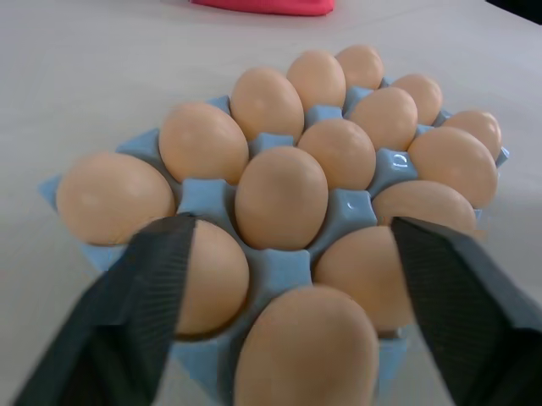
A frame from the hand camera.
Q1. The spot at (262, 375) — depth in centimetres? Leave out the unit.
A1. 8.9

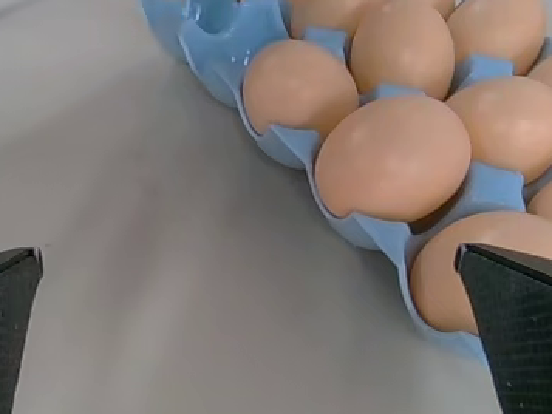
Q2. The spot at (337, 207) — depth in centimetres? Leave out the unit.
A2. 20.2

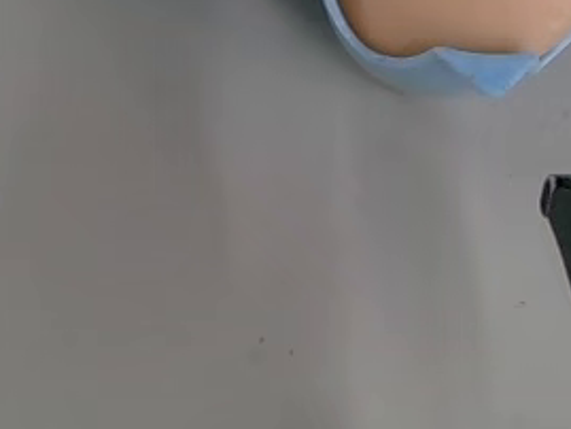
Q3. The spot at (349, 408) — depth in centimetres? Leave out the unit.
A3. 13.7

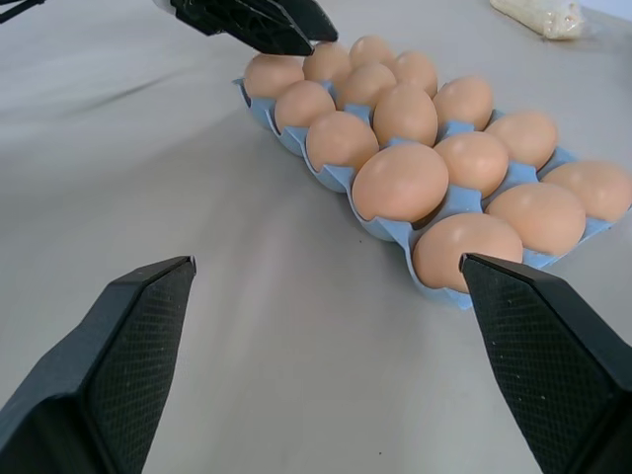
Q4. The spot at (159, 312) — depth in centimetres? Leave out the unit.
A4. 7.9

